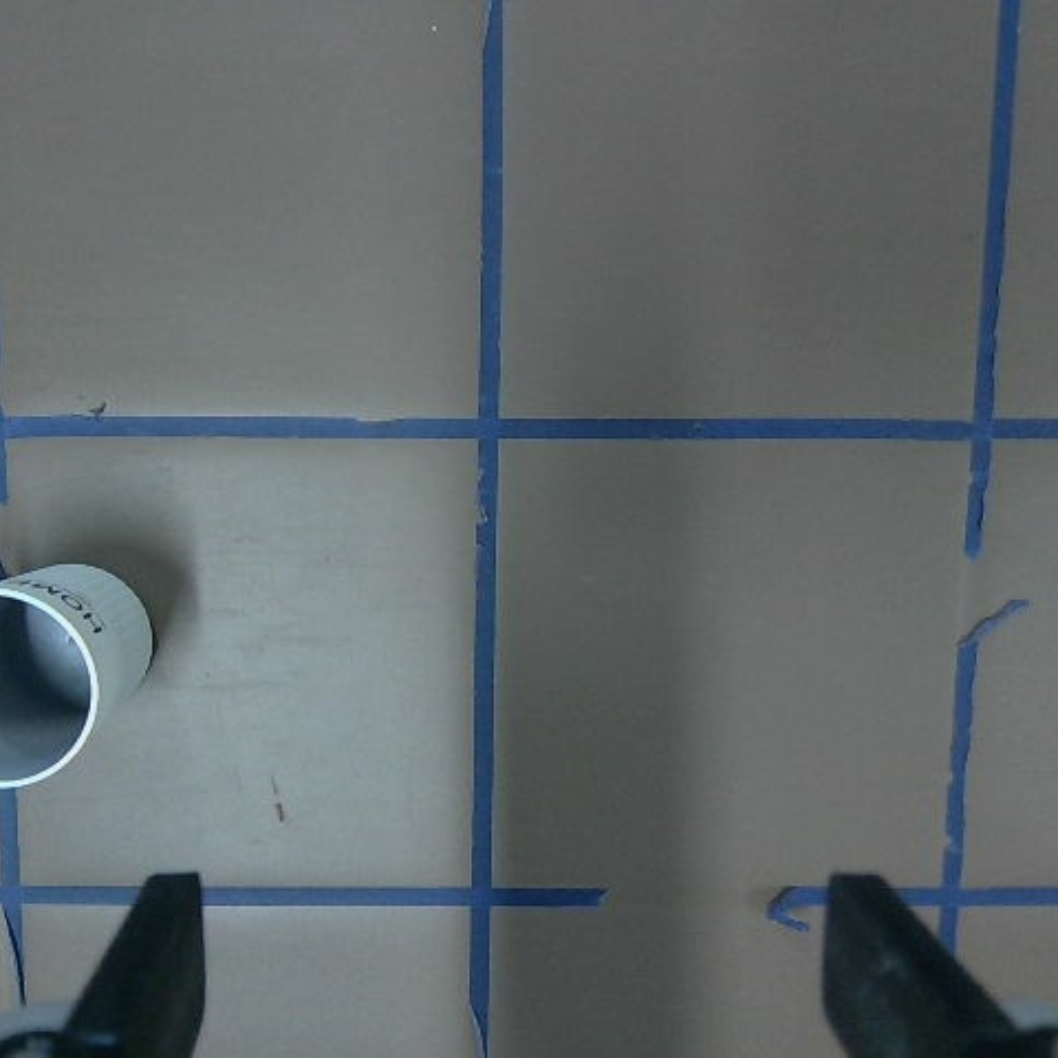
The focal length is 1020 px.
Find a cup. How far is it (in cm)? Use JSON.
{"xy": [12, 666], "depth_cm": 50.3}
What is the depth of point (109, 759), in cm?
51.6
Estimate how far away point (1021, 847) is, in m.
0.519
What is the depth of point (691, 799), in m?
0.517
